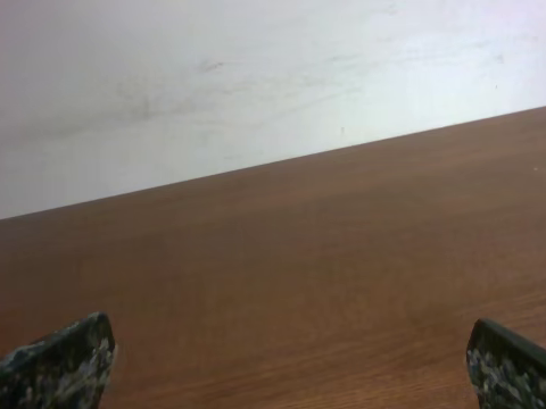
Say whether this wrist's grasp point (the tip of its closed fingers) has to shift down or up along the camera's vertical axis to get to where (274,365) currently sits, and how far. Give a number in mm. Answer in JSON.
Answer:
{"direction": "down", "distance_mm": 91}

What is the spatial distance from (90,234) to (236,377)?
1.163 ft

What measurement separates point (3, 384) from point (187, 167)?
1.908ft

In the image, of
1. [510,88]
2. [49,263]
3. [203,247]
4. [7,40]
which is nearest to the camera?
[203,247]

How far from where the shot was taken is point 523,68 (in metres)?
0.57

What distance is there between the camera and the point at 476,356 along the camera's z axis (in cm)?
9.0

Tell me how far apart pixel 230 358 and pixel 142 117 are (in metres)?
0.42

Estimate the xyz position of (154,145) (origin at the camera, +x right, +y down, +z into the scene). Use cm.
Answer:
(-19.0, -9.4, 60.7)

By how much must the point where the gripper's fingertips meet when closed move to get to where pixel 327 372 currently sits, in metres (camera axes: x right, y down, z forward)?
(0.035, 0.090, 0.176)

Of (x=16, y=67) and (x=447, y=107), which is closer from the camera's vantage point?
(x=16, y=67)

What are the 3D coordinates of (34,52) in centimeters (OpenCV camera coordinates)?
(-33.1, -21.2, 53.5)

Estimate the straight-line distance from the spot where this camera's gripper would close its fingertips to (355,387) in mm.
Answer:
194

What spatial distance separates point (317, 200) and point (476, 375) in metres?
0.40

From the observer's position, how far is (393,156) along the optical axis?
0.56m

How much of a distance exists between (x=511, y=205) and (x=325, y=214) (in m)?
0.21

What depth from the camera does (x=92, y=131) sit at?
592mm

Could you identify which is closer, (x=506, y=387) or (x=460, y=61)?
(x=506, y=387)

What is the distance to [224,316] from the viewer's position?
0.34 m

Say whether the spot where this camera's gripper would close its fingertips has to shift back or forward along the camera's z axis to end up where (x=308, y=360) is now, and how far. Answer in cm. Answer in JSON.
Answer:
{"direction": "forward", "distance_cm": 18.8}

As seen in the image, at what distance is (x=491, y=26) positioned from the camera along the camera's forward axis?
1.772ft

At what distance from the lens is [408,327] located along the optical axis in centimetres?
28.7

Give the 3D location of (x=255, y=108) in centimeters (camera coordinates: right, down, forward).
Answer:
(-2.7, -15.1, 58.5)

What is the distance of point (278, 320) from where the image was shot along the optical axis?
1.066ft

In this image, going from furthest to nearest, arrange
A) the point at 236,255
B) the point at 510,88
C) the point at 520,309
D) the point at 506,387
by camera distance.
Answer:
the point at 510,88
the point at 236,255
the point at 520,309
the point at 506,387

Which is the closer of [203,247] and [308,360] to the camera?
[308,360]

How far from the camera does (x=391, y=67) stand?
564mm

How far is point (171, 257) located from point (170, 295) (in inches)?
2.79
